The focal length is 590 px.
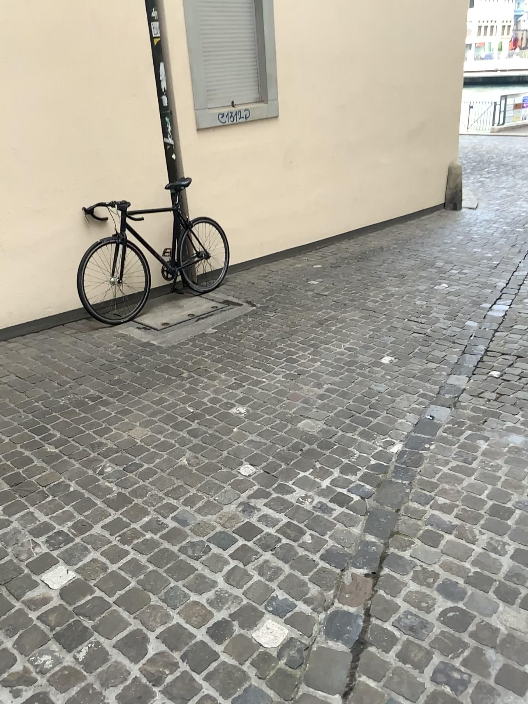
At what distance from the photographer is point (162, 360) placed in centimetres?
392

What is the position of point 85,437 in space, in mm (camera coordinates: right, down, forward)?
(-901, 472, 2973)

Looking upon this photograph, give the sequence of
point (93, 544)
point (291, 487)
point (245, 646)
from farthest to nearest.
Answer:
point (291, 487) → point (93, 544) → point (245, 646)

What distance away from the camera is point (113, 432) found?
9.93ft

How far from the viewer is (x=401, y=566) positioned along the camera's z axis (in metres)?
2.08

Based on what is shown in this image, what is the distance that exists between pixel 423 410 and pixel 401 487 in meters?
0.77

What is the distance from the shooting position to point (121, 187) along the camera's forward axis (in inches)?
186

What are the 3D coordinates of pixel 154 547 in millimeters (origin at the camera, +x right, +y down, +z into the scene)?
(-409, 764, 2203)

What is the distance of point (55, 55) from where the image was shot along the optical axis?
407cm

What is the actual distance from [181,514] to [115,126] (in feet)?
11.0

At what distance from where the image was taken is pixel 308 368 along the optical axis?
3736mm

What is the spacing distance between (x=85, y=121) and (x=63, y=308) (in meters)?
1.42

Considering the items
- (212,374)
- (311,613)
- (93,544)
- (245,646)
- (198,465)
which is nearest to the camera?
(245,646)

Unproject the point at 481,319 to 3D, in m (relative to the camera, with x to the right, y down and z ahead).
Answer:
(1.67, -0.19, 4.48)

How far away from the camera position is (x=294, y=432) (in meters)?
3.01

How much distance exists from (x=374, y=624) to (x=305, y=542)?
1.44 feet

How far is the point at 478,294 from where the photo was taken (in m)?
5.00

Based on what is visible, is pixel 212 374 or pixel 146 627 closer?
pixel 146 627

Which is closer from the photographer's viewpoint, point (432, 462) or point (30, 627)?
point (30, 627)

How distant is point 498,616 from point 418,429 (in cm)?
123

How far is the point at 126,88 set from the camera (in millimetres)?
4566

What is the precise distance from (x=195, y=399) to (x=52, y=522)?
1.21 metres
